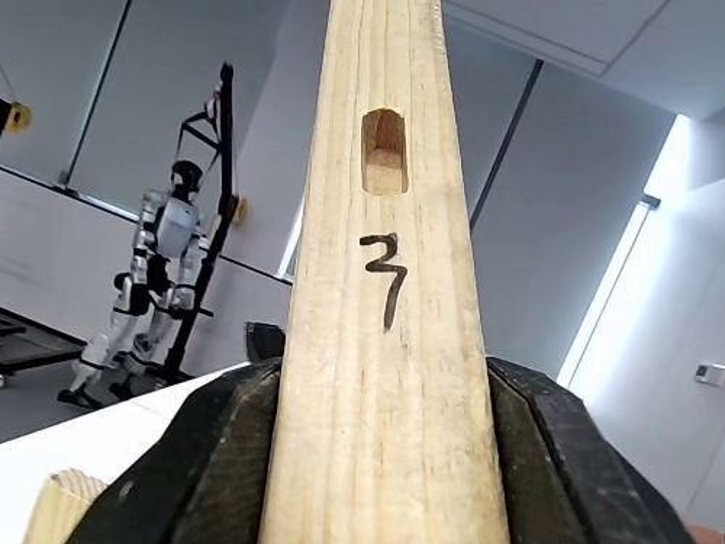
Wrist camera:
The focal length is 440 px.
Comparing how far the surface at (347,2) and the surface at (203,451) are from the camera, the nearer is the surface at (203,451).
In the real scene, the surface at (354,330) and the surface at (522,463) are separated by four centimetres, point to point.
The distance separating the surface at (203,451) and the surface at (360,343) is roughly three centimetres.
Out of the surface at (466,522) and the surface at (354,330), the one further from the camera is the surface at (354,330).
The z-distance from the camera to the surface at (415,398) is seven centimetres.
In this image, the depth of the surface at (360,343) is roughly eight centimetres.
